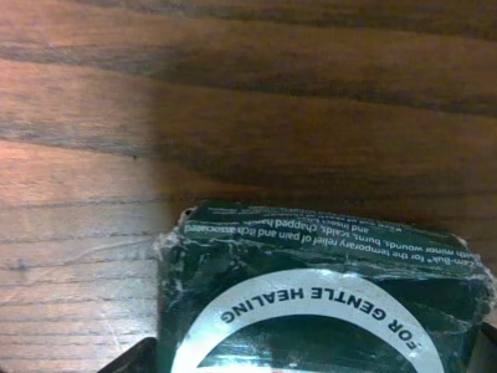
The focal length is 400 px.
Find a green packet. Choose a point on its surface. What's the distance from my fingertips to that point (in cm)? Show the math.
Where the fingertips would meet: pixel (304, 369), depth ≈ 9.5 cm
Green packet: pixel (324, 310), depth ≈ 7.4 cm
Forward = object depth - fingertip depth = 7.4 - 9.5 = -2.1 cm
Right of the fingertips ≈ 0.4 cm
Down from the fingertips ≈ -1.9 cm
Total distance = √(forward² + right² + down²) = √((-2.1)² + 0.4² + (-1.9)²) = 2.9 cm
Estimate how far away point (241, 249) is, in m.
0.072
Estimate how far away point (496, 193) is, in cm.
9.2
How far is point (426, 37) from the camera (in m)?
0.083
